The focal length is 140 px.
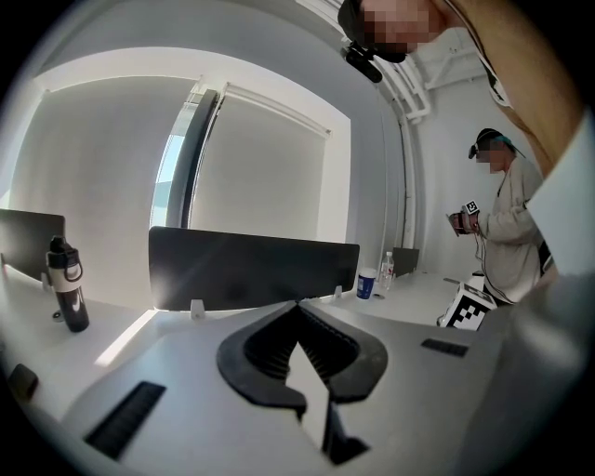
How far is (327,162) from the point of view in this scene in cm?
84.0

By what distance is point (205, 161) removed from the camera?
0.509 metres

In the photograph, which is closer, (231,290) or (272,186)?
(231,290)

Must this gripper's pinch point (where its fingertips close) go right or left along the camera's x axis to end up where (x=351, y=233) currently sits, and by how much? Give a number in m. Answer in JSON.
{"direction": "right", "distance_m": 0.288}

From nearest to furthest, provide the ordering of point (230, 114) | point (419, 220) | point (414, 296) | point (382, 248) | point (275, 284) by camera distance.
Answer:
point (275, 284) < point (230, 114) < point (414, 296) < point (382, 248) < point (419, 220)

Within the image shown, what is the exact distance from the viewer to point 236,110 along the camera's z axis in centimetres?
53.5

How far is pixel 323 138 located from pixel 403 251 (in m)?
1.060

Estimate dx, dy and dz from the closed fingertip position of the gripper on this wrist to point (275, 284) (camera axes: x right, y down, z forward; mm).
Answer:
(-79, 109, 333)

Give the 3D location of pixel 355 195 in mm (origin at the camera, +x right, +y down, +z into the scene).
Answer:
(324, -219, 728)

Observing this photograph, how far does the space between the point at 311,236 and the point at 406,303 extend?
63.1 centimetres

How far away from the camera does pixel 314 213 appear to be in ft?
2.767

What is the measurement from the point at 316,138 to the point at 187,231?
0.898m

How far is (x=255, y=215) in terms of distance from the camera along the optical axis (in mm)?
652

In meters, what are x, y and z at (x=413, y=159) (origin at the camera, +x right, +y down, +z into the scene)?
(1.342, -0.876, 1.223)

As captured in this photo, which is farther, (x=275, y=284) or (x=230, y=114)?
(x=230, y=114)

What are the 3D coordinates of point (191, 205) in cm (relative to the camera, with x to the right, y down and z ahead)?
(-44.4, -12.3, 50.3)

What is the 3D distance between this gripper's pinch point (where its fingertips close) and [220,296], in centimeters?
35.8

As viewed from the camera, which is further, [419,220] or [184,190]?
[419,220]

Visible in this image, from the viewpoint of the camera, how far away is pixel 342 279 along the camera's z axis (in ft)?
1.997

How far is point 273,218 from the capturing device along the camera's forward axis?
70.4cm

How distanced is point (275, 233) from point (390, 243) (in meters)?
1.015

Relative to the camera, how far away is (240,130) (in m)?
0.565

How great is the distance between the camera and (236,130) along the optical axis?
55.6 cm

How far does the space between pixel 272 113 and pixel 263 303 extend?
0.937m

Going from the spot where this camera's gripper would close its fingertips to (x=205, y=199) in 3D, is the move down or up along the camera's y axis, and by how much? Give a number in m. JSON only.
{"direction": "up", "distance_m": 0.207}

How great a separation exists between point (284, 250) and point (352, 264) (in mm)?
373

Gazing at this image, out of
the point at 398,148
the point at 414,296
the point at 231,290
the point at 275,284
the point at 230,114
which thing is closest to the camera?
the point at 231,290
